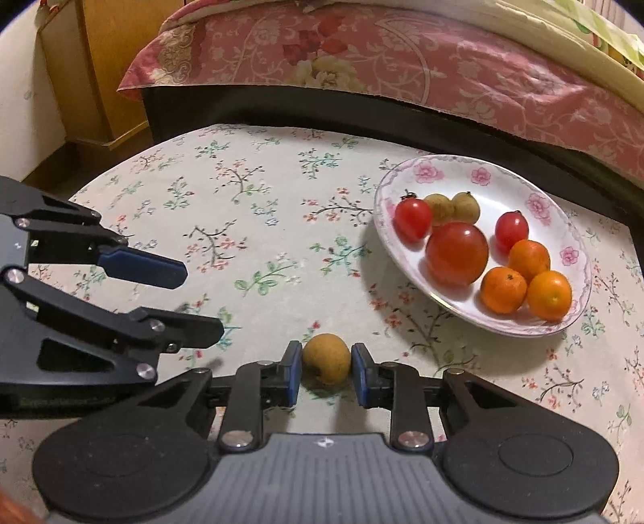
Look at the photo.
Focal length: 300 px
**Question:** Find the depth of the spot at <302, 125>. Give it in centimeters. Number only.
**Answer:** 34.7

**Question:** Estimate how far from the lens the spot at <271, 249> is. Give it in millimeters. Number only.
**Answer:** 223

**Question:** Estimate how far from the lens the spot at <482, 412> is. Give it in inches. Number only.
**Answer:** 2.4

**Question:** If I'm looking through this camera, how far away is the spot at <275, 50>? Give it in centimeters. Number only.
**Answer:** 28.7

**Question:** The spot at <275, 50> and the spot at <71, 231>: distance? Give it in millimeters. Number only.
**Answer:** 324

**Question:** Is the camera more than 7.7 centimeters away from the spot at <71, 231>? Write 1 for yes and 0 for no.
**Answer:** 1

